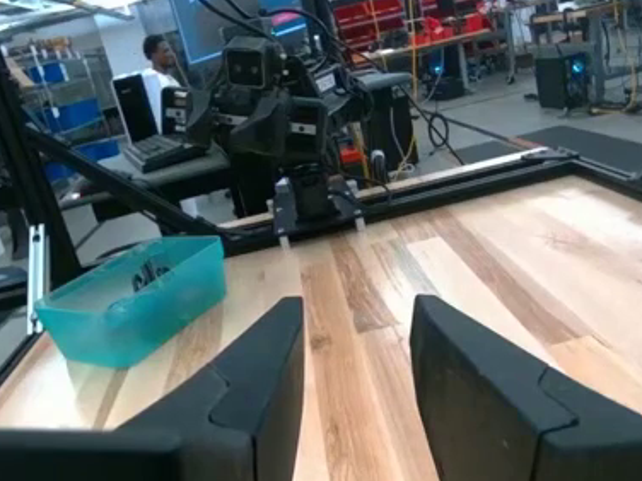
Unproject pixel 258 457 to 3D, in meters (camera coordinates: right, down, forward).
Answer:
(-0.007, 0.024, 0.061)

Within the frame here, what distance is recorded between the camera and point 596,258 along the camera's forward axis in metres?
0.534

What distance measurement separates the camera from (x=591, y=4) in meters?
3.976

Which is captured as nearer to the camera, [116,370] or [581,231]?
[116,370]

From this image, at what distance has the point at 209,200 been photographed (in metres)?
1.158

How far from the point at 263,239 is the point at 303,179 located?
3.92 inches

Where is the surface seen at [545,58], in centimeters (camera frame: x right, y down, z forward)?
(169.8, -138.0, 416.0)

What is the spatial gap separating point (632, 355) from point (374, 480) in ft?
0.670

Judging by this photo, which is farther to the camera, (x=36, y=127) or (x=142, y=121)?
(x=142, y=121)

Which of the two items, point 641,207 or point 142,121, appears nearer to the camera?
point 641,207

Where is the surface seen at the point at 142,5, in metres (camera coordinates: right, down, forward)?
(-1.456, -1.915, 4.359)

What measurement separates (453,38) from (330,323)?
4.334 m

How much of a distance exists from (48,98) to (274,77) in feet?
13.409

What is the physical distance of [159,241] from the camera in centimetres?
67.4

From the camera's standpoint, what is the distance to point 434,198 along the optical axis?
77.8cm

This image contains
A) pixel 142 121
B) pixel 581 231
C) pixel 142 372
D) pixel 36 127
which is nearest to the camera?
pixel 142 372

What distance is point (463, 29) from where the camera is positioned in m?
4.417

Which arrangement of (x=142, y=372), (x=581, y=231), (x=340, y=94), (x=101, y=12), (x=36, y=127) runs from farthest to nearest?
(x=101, y=12) > (x=340, y=94) > (x=36, y=127) > (x=581, y=231) > (x=142, y=372)

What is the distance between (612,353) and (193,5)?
1.240 metres

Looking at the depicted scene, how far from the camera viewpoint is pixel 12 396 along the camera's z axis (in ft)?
1.717

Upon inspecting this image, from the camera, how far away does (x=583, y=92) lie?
4.103 m

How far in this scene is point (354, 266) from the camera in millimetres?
639

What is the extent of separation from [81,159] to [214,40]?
0.708 m
